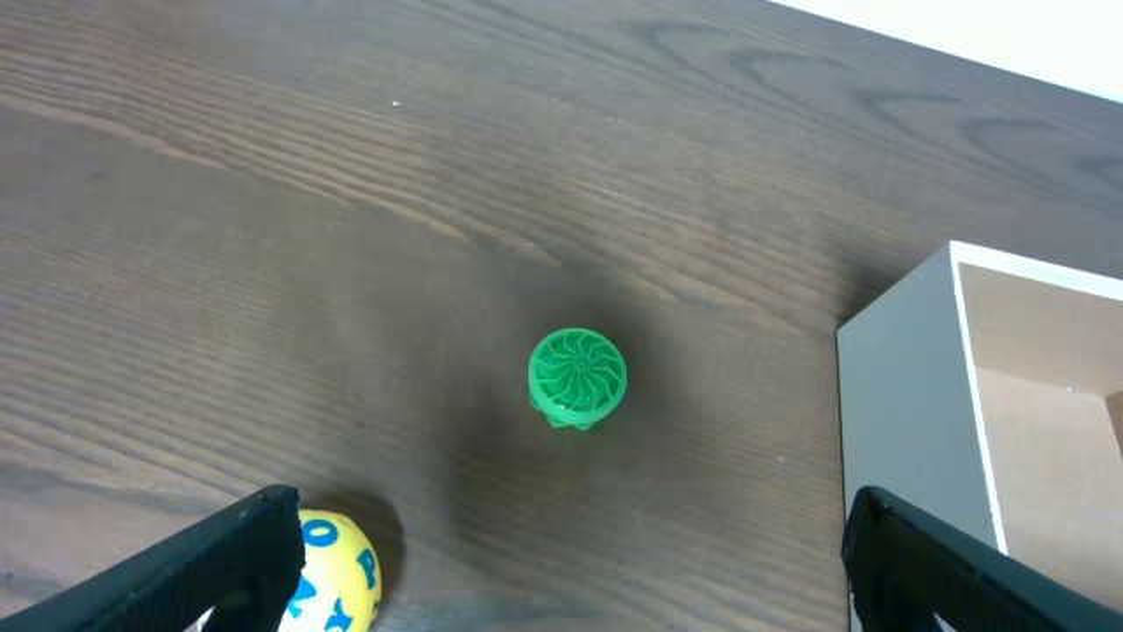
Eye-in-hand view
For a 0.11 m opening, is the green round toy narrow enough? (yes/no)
yes
